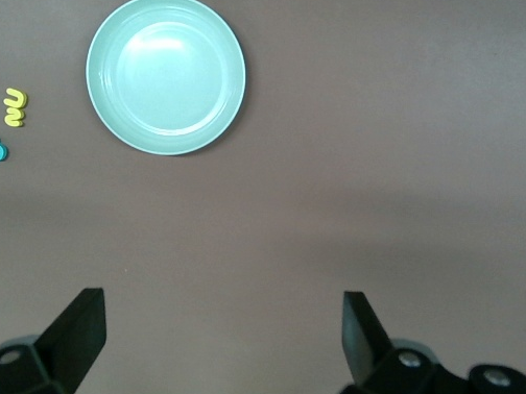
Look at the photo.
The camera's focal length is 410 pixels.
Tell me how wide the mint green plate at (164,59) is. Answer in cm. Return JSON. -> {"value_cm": 19.8}
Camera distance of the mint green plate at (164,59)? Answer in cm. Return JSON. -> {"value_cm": 52.0}
